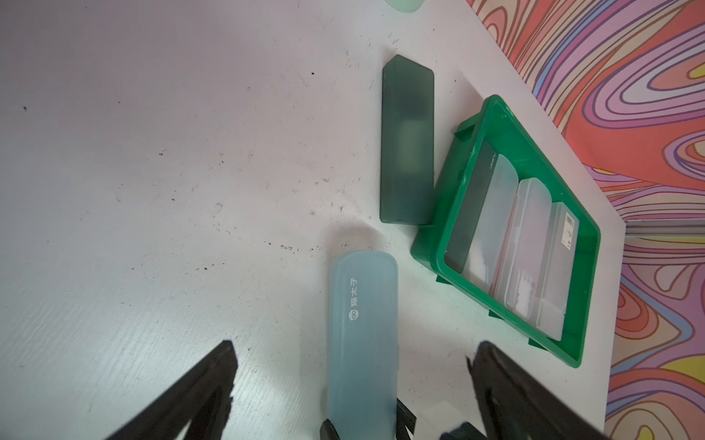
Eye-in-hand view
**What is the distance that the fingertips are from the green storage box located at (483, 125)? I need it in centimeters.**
32.5

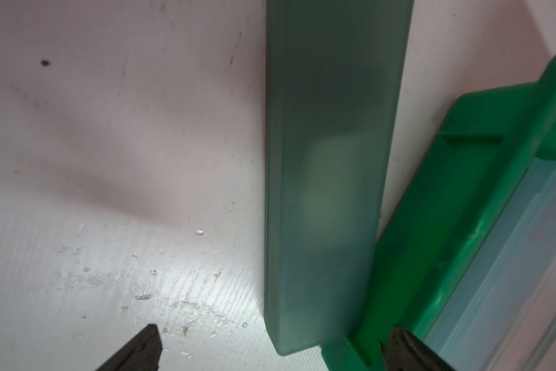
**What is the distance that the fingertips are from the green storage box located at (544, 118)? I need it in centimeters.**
16.3

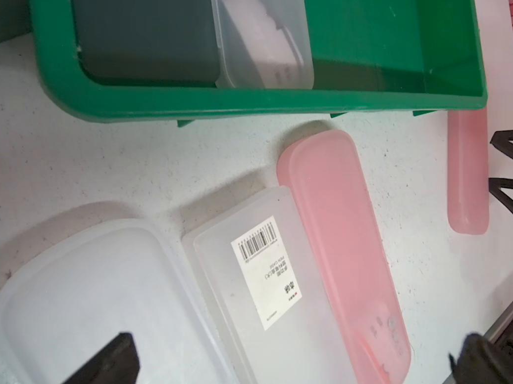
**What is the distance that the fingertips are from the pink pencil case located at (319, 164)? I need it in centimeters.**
16.2

